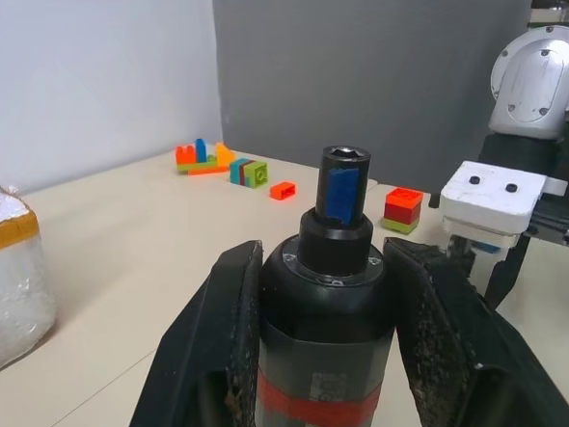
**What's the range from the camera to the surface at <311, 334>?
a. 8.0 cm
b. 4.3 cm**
a. 8.0 cm

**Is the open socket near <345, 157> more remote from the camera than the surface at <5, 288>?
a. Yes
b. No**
b. No

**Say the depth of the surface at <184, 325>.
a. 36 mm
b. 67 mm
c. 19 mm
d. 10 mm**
b. 67 mm

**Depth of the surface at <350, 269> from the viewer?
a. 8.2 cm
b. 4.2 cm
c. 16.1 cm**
a. 8.2 cm

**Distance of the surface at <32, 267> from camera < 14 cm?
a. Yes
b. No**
b. No

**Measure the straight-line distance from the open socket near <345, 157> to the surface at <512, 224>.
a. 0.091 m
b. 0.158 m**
b. 0.158 m

